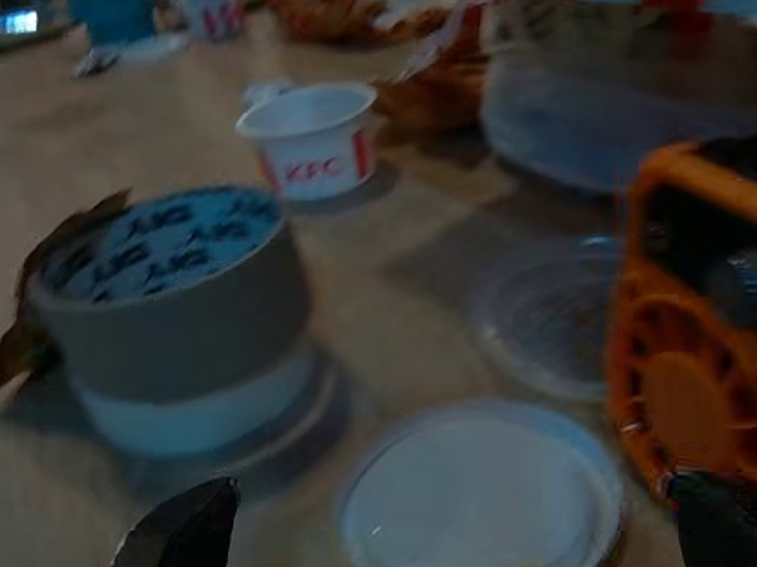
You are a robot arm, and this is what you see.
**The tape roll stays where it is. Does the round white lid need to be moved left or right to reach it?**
left

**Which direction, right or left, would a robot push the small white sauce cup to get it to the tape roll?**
left

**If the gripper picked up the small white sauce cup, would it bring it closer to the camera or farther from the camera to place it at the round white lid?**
closer

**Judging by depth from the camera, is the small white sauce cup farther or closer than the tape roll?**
farther

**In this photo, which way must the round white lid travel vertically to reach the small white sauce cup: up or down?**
up

